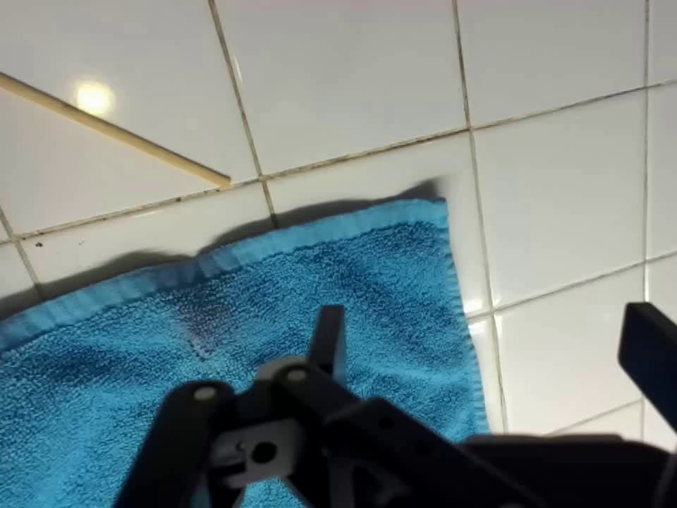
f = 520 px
The surface at (x=309, y=238) appears at a camera distance of 26.6 cm.
In the depth comparison of the surface at (x=333, y=32) and the surface at (x=340, y=398), the closer one is the surface at (x=340, y=398).
Straight-line distance, the thin stick at (x=80, y=116) to the surface at (x=166, y=265): 7.5 cm.
